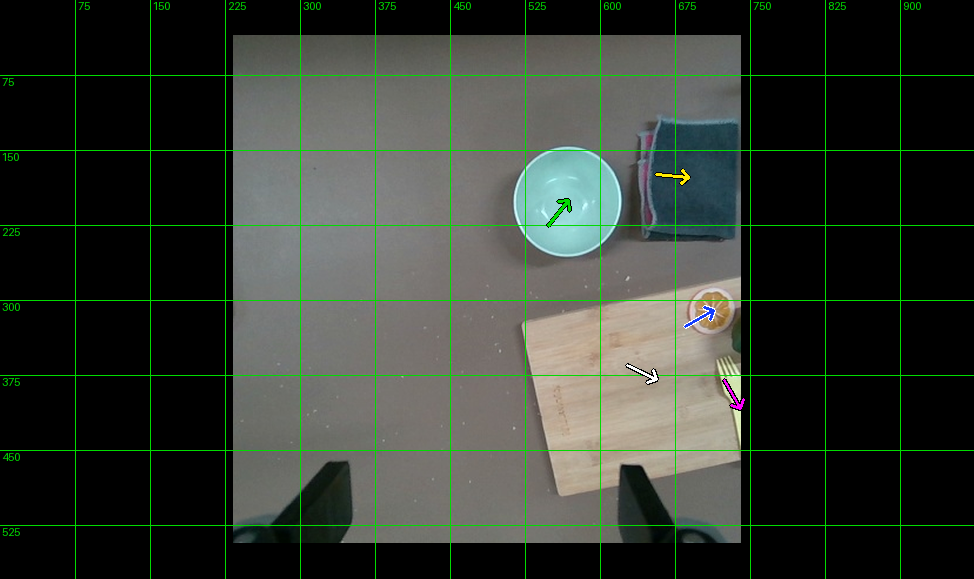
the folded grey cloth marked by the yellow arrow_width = 118 millimetres
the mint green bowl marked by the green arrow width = 121 millimetres
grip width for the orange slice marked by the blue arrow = 59 millimetres
